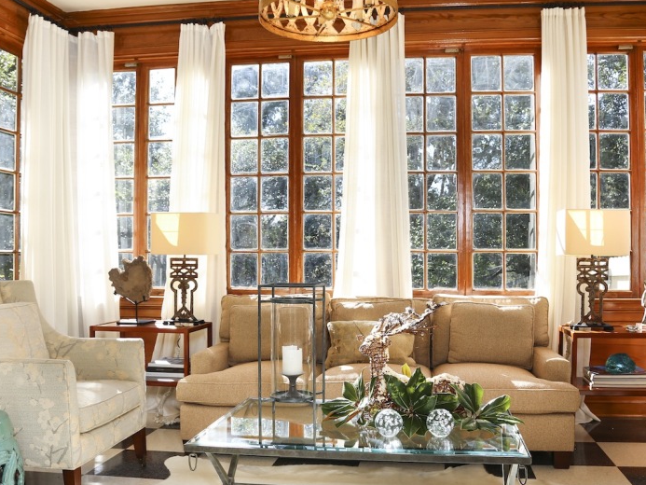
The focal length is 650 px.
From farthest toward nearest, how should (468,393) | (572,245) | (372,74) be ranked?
(372,74)
(572,245)
(468,393)

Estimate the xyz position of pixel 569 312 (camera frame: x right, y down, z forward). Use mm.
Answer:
(1729, 494, 4478)

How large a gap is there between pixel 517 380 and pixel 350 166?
1.99 metres

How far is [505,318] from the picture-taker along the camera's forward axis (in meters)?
4.08

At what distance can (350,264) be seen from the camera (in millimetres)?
4709

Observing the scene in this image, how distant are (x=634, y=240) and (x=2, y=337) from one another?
4.13 metres

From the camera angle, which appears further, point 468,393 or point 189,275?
point 189,275

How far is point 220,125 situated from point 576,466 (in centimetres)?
338

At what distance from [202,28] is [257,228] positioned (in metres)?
1.58

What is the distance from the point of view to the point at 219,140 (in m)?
4.98

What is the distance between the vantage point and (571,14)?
15.0ft

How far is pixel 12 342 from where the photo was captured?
3269 mm

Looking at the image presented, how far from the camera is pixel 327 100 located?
16.6ft

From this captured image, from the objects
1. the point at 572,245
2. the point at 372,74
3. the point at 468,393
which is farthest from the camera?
the point at 372,74

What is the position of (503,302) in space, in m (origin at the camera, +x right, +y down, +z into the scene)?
(1.23, 0.41, 4.37)

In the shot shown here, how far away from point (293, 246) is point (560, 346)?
2.10m

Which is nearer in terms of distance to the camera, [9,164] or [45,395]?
[45,395]

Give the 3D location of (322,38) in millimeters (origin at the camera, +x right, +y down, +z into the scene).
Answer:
(-2, -819, 2631)

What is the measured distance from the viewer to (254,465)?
11.6ft

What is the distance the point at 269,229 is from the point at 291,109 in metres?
0.95

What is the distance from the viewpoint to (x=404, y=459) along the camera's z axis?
2.28 m

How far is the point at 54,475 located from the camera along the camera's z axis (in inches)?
138

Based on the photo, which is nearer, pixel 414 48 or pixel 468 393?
pixel 468 393
